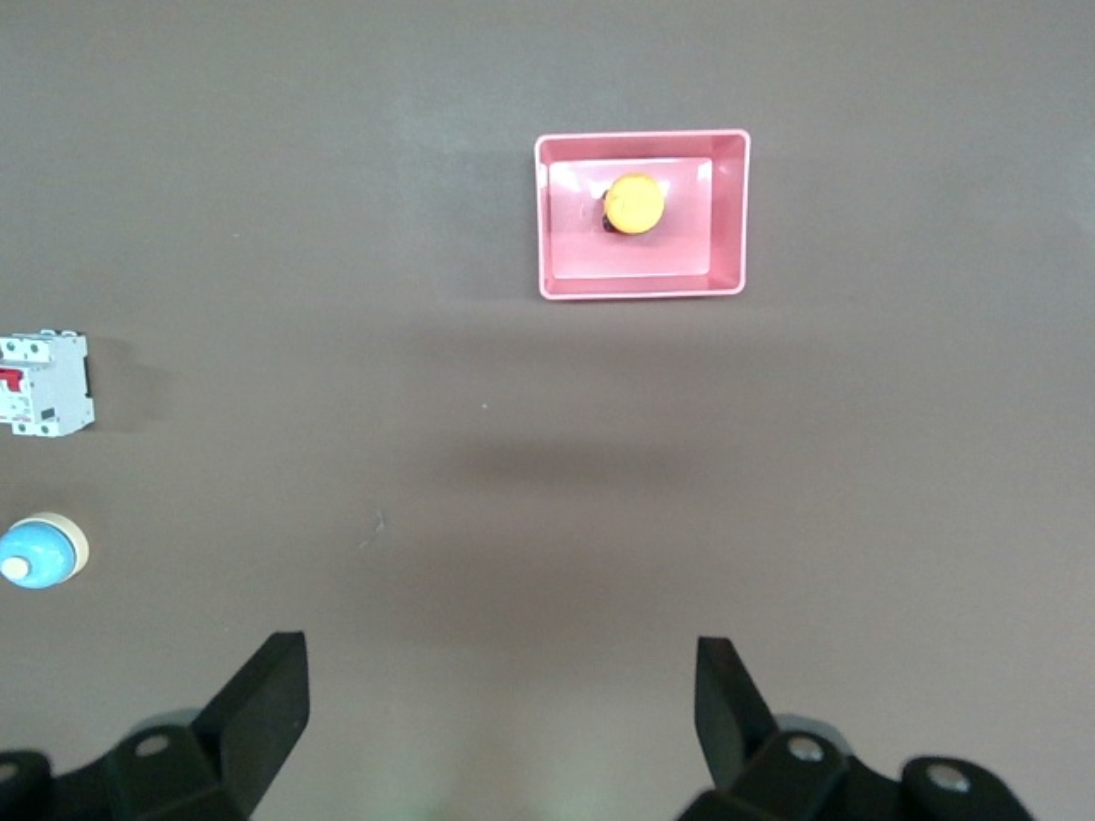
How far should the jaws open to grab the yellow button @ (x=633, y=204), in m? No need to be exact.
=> Approx. 0.04 meters.
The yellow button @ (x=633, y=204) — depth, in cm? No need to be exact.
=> Approx. 44 centimeters.
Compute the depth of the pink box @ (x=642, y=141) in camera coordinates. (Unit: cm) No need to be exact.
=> Approx. 46 centimeters.
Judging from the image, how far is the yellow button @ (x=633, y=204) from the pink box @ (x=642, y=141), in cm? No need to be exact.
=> Approx. 6 centimeters.
